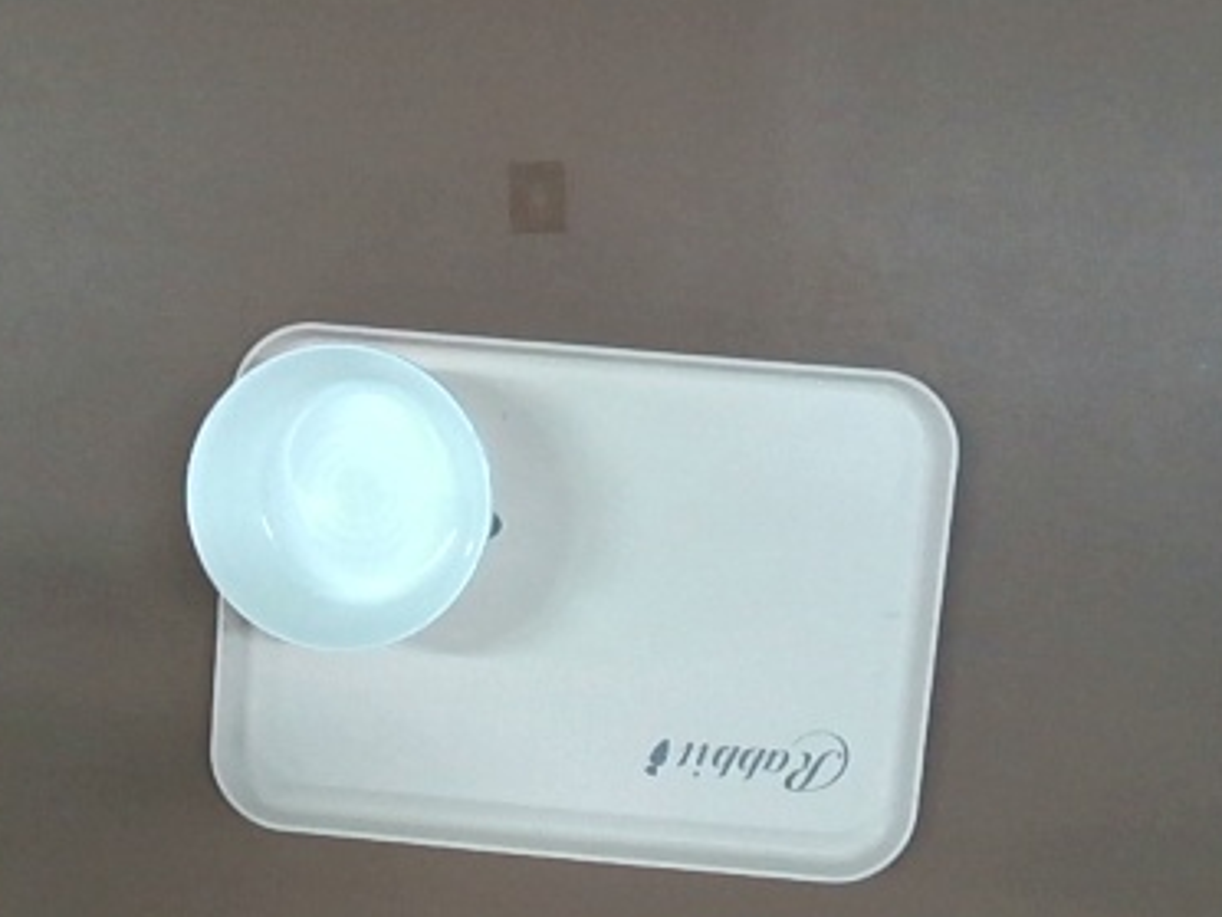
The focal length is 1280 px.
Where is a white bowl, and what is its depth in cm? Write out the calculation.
Location: (336, 474)
Opposite edges: (188, 497), (491, 497)
Size in pixels = 491 − 188 = 303 px
Actual size ≈ 11.7 cm
Distance from the camera = focal length × actual size / size in pixels = 1280 × 11.7 / 303 = 49.4 cm
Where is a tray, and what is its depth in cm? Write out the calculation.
Location: (678, 665)
Opposite edges: (559, 857), (605, 350)
Size in pixels = √((605 − 559)² + (857 − 350)²) = 509 px
Actual size ≈ 22.1 cm
Distance from the camera = focal length × actual size / size in pixels = 1280 × 22.1 / 509 = 55.6 cm
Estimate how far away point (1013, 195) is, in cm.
52.7
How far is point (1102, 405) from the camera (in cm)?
53.4
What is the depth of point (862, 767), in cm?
55.0
